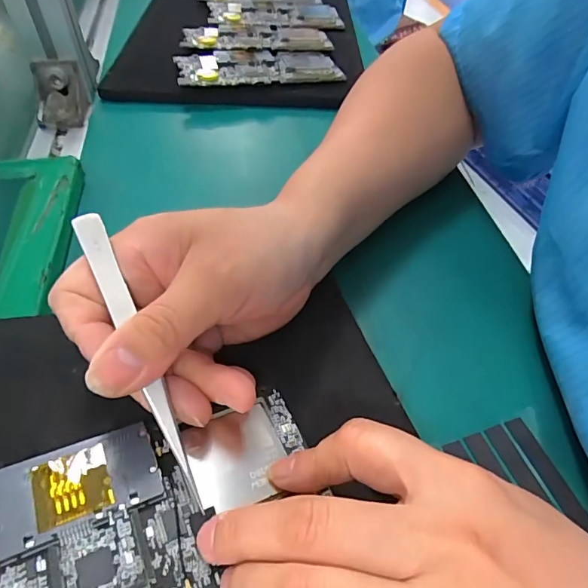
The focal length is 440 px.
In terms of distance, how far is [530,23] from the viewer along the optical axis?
0.247m

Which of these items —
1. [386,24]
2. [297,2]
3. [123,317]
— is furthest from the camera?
[386,24]

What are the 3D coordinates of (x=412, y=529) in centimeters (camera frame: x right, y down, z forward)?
(3.4, 6.7, 12.4)

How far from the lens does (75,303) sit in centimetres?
17.0

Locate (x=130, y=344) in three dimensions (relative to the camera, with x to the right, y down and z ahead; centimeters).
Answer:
(-5.9, 1.8, 15.9)

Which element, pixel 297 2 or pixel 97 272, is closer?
pixel 97 272

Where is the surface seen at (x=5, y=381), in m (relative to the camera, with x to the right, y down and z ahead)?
(-0.127, 0.039, 0.195)

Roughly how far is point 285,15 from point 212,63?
155 mm

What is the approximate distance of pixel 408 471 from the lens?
5.70 inches

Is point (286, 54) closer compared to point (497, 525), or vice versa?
point (497, 525)

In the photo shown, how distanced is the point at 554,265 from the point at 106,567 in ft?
0.801

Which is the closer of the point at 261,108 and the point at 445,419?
the point at 445,419

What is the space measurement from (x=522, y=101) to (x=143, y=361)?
26.3 cm

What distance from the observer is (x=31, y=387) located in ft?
0.647

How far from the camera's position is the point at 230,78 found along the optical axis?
0.398m

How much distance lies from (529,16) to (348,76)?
0.203 m

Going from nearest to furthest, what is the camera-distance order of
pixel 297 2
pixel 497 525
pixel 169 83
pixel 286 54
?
pixel 497 525 → pixel 169 83 → pixel 286 54 → pixel 297 2

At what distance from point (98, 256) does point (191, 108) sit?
0.266 metres

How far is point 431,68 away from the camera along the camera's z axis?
0.976ft

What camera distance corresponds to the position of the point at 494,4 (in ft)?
0.879

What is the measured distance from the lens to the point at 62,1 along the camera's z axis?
0.342 m

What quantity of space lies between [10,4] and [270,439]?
38.0 cm

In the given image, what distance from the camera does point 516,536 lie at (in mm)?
124
